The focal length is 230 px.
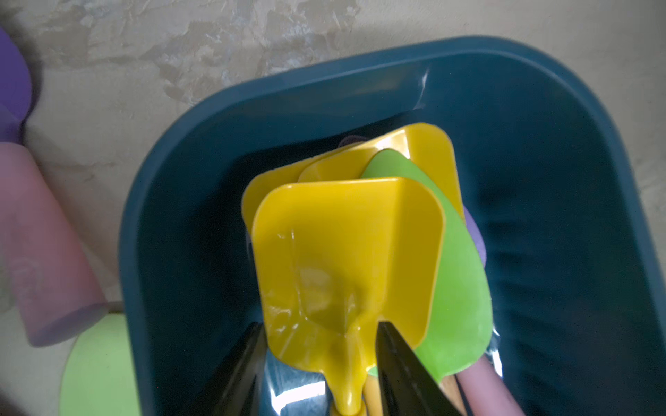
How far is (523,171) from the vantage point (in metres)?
0.106

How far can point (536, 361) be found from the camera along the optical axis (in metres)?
0.118

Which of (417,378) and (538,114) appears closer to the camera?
(417,378)

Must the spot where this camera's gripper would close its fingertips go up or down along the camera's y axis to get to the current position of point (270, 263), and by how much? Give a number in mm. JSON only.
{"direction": "up", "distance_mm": 29}

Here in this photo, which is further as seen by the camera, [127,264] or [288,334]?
[288,334]

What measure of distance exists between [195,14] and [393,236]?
16.1 centimetres

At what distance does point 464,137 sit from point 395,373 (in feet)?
0.350

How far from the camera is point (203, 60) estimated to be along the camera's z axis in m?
0.135

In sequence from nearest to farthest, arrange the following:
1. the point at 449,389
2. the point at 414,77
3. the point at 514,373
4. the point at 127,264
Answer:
the point at 127,264, the point at 414,77, the point at 449,389, the point at 514,373

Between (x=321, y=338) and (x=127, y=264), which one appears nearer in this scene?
(x=127, y=264)

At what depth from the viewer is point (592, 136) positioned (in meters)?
0.080

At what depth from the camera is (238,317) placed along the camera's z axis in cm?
11.3

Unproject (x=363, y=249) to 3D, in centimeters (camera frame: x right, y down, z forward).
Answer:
(1.6, 1.7, 8.8)

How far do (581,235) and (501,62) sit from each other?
0.232 ft

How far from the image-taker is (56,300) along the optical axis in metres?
0.096

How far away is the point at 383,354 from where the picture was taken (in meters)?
0.085

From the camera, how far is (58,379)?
122mm

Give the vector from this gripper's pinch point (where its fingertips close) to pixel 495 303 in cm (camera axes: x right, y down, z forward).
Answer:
(9.8, 0.3, 3.6)

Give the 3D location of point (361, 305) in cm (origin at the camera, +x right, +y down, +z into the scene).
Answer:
(1.6, 3.9, 9.3)

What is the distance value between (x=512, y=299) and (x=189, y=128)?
16.8 centimetres

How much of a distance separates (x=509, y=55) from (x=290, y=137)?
0.084m

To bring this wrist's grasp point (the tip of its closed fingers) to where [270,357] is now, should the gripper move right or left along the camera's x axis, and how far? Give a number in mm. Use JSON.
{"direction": "left", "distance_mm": 27}

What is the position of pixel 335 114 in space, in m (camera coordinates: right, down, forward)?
(0.006, -0.034, 0.097)

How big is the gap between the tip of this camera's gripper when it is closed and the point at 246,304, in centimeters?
4.5

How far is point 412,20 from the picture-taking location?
0.142 meters

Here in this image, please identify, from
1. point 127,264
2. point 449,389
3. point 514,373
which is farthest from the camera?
point 514,373

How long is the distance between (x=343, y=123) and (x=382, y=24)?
81 millimetres
